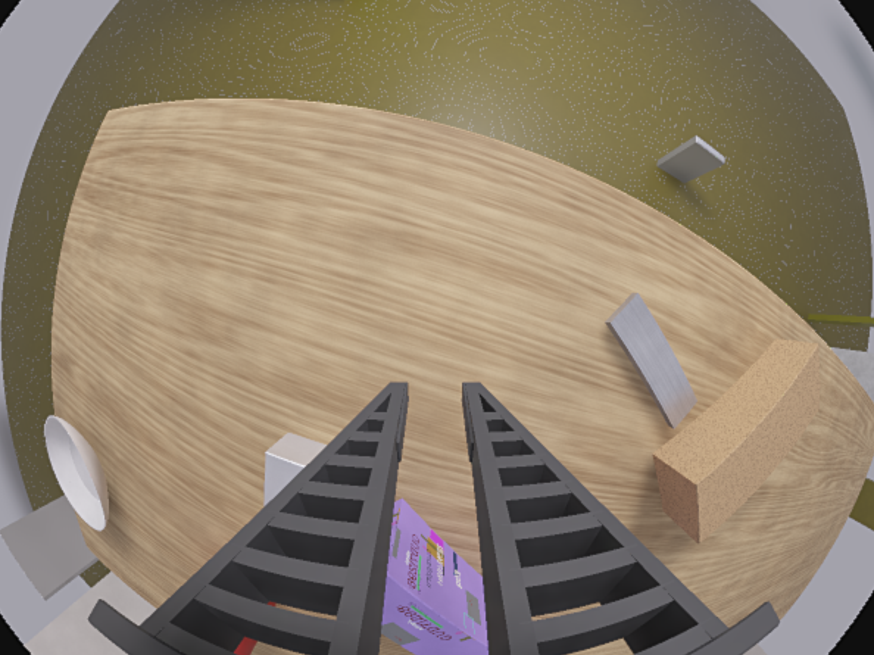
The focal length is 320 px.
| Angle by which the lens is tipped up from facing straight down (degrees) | 4° |
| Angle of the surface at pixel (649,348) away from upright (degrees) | 90° |
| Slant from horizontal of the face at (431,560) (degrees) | 90° |
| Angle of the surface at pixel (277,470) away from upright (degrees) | 90° |
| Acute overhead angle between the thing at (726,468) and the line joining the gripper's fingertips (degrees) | 26° |
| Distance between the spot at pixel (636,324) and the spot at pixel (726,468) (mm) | 116 millimeters |
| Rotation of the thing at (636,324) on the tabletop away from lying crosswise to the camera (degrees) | 49° |
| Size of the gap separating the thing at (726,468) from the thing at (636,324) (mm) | 12 millimeters |
